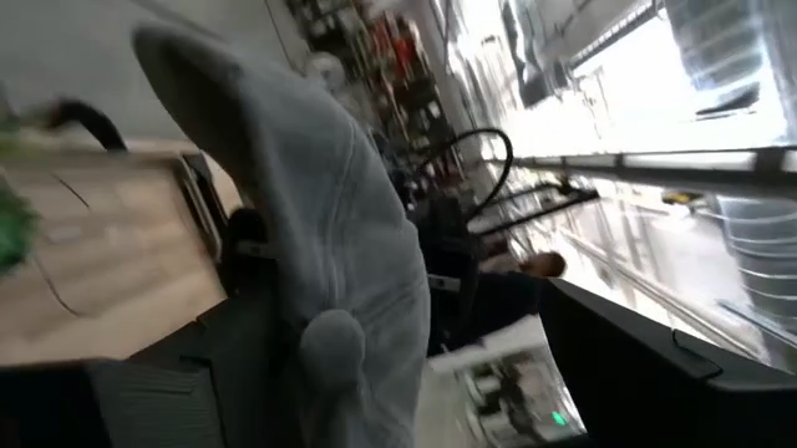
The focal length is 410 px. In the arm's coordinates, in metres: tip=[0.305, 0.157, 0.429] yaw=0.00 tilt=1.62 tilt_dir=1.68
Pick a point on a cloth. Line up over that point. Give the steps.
Cloth: at (269, 125)
Going straight down, the gripper lands: left of the image
Error right in the image ≈ -0.059 m (as if seen from straight overhead; perspective puts the point's pixel right of the landing spot)
Error up in the image ≈ 0.002 m
Image right, in the arm's axes = (cos(yaw), sin(yaw)) = (cos(0.00), sin(0.00)) = (1.000, 0.000)
Image up, in the arm's axes = (-sin(yaw), cos(yaw)) = (0.000, 1.000)
Move = error right * image right + error up * image up = -0.059 * (1.000, 0.000) + 0.002 * (0.000, 1.000) = (-0.059, 0.002) m
New position = tip + move = (0.305, 0.157) + (-0.059, 0.002) = (0.246, 0.159) m
Distance to move = sqrt((-0.059)^2 + 0.002^2) = 0.059 m
Lined up before moving (within 0.02 m)? 0.059 >= 0.02, so no
